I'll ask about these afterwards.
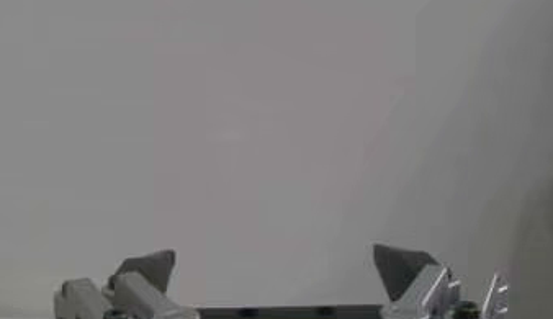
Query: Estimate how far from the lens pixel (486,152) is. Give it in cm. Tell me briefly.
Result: Pixel (486,152) sits 65.6 centimeters from the camera.
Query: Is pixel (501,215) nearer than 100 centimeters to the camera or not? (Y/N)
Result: Y.
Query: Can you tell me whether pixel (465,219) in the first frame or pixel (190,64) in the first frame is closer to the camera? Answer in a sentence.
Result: Depth-wise, of pixel (465,219) in the first frame and pixel (190,64) in the first frame, the nearer is pixel (190,64) in the first frame.
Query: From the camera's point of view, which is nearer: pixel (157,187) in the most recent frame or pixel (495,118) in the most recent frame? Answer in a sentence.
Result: Of the two, pixel (157,187) in the most recent frame and pixel (495,118) in the most recent frame, the one nearest the camera is pixel (157,187) in the most recent frame.
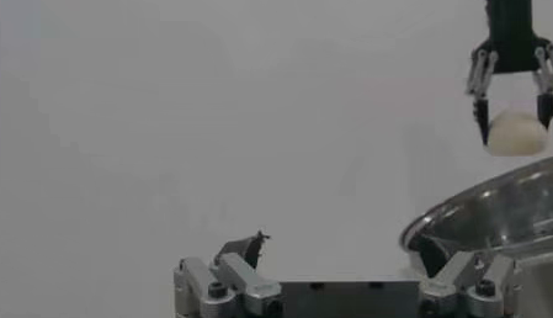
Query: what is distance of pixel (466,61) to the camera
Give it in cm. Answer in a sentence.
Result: The estimated depth of pixel (466,61) from the camera is 72.4 centimeters.
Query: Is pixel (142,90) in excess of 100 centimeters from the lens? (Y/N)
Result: N.
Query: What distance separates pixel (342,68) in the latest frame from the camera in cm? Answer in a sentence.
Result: Along the camera's viewing axis, pixel (342,68) in the latest frame is 70.3 centimeters out.
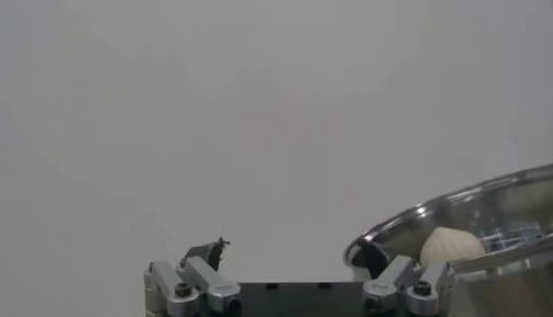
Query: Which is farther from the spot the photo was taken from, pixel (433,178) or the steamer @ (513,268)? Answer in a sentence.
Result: Seen from the camera, of pixel (433,178) and the steamer @ (513,268) the further one is pixel (433,178).
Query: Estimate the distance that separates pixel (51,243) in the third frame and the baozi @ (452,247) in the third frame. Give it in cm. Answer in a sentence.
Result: Measured point to point, pixel (51,243) in the third frame and the baozi @ (452,247) in the third frame are 60.9 centimeters apart.
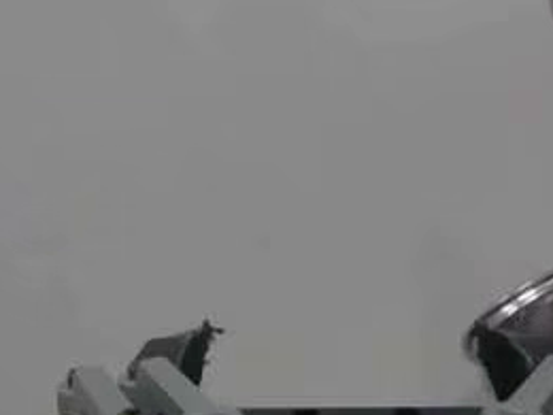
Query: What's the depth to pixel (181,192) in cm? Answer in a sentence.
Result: The estimated depth of pixel (181,192) from the camera is 67.0 centimeters.
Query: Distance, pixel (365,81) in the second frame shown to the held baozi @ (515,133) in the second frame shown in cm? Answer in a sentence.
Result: The distance separating pixel (365,81) in the second frame shown and the held baozi @ (515,133) in the second frame shown is roughly 32.1 centimeters.
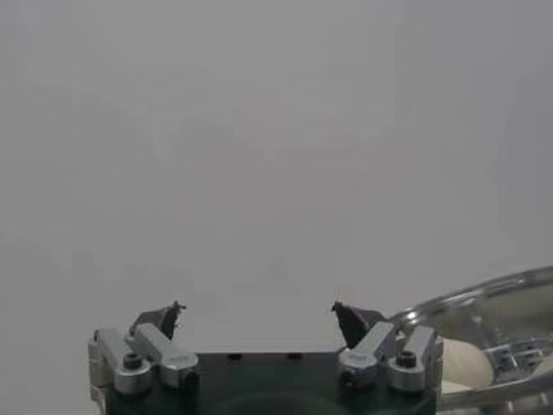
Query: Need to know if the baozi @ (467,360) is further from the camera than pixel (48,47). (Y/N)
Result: N.
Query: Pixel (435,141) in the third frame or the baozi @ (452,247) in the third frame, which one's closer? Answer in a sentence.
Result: Between the baozi @ (452,247) in the third frame and pixel (435,141) in the third frame, the one more in the foreground is the baozi @ (452,247) in the third frame.
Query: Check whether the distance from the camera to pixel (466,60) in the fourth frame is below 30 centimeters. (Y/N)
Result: N.
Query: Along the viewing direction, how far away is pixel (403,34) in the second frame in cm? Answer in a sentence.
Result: The distance from the camera to pixel (403,34) in the second frame comes out to 71.9 centimeters.
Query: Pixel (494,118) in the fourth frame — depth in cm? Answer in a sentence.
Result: Pixel (494,118) in the fourth frame appears at a camera distance of 71.6 centimeters.
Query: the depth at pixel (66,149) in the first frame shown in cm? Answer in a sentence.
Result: Looking through the camera, pixel (66,149) in the first frame shown is about 52.0 centimeters away.
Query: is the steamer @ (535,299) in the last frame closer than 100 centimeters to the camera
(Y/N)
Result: Y.
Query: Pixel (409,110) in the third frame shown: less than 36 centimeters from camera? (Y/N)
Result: N.
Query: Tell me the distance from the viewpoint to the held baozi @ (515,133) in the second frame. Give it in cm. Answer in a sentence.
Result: The camera sees the held baozi @ (515,133) in the second frame at a depth of 42.1 centimeters.
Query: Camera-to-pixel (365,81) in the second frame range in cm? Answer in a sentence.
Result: Pixel (365,81) in the second frame lies at roughly 70.3 centimeters from the camera.
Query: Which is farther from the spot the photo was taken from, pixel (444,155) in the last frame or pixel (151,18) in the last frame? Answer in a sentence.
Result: Checking pixel (444,155) in the last frame against pixel (151,18) in the last frame, the farther from the camera turns out to be pixel (444,155) in the last frame.
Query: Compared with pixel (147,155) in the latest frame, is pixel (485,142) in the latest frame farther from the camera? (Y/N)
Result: Y.
